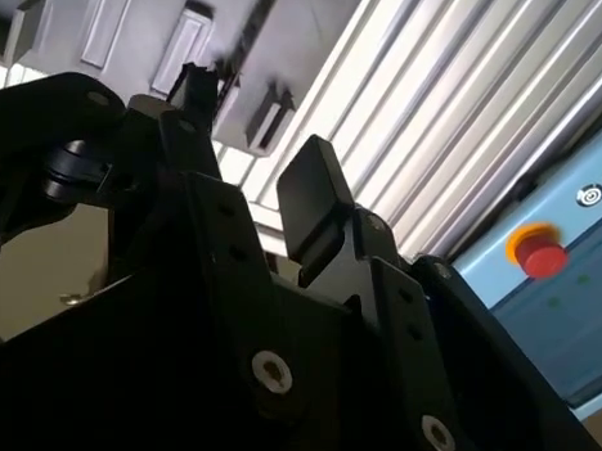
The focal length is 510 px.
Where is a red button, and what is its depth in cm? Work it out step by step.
Location: (542, 257)
Edges: (523, 239), (556, 272)
Apparent size = √((556 - 523)² + (272 - 239)²) = 47 px
Real size ≈ 3.0 cm
Distance from the camera = focal length × real size / apparent size = 510 × 3.0 / 47 = 32.6 cm
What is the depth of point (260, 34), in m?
0.292
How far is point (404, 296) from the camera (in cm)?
9.2
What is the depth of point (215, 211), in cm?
8.6
